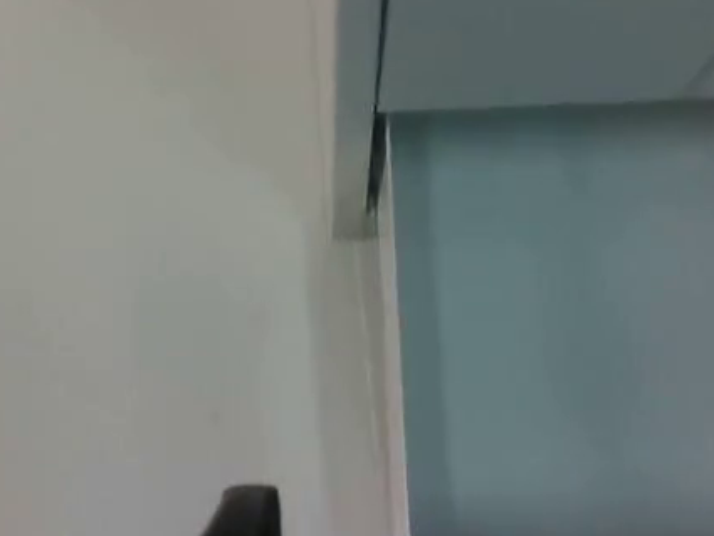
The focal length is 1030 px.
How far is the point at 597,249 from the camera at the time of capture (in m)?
0.487

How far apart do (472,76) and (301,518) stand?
0.189 m

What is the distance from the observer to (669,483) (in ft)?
1.431

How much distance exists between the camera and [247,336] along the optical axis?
0.461m

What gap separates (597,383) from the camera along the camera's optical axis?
45.6 centimetres

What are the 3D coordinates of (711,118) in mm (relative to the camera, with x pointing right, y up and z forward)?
(160, 68, 479)

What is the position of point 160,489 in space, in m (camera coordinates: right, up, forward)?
(-0.082, -0.092, 0.425)

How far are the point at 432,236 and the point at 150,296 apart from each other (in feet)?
0.438

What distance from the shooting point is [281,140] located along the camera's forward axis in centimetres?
51.5

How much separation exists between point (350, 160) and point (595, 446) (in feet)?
0.522

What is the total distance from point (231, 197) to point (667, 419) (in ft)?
0.730

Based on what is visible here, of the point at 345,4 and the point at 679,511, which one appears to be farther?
the point at 679,511

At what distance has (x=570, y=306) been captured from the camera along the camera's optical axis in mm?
474

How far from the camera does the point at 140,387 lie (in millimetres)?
447

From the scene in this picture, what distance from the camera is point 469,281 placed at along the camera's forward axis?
1.562 ft

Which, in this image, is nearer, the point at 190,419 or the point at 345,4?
the point at 345,4

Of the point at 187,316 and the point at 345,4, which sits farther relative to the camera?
the point at 187,316
